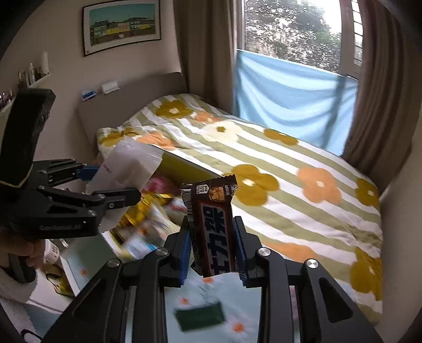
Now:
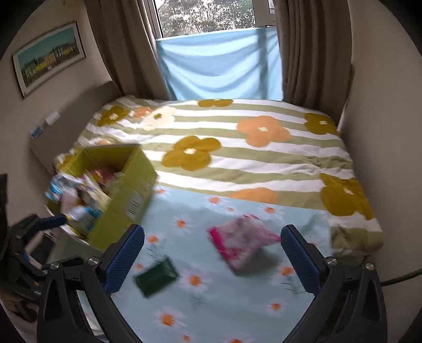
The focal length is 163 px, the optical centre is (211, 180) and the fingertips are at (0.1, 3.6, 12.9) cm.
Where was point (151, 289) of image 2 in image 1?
[191, 325]
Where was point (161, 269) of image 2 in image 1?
[209, 312]
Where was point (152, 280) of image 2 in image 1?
[195, 319]
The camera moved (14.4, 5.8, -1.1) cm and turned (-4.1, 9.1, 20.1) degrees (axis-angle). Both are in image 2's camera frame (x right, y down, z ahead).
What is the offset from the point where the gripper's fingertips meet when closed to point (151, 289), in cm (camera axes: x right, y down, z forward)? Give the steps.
Same point in image 1: (191, 325)
Lens distortion: too large to triangulate
Estimated depth ≈ 25.6 cm
Right of the camera ≈ -12.0 cm
Down from the camera ≈ 21.8 cm
Offset = (right, down, depth) − fingertips = (-12.0, 21.8, 25.6) − (0.1, 3.6, 12.9) = (-12.1, 18.2, 12.7) cm
Between the fingers? no
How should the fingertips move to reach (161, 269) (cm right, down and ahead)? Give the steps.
Same point in image 1: (209, 312)
Lens distortion: too large to triangulate
Estimated depth ≈ 28.4 cm
Right of the camera ≈ -10.2 cm
Down from the camera ≈ 18.2 cm
Offset = (right, down, depth) − fingertips = (-10.2, 18.2, 28.4) − (0.1, 3.6, 12.9) = (-10.3, 14.6, 15.5) cm
Between the fingers? no
